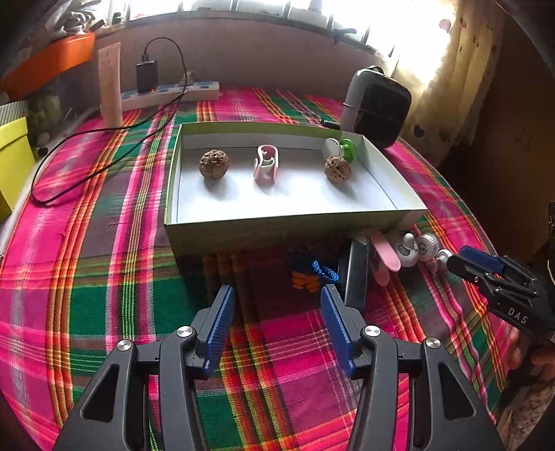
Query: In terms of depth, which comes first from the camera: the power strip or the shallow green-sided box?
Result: the shallow green-sided box
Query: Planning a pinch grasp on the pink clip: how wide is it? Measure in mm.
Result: 23 millimetres
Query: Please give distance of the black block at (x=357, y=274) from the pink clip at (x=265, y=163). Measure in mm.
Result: 139 millimetres
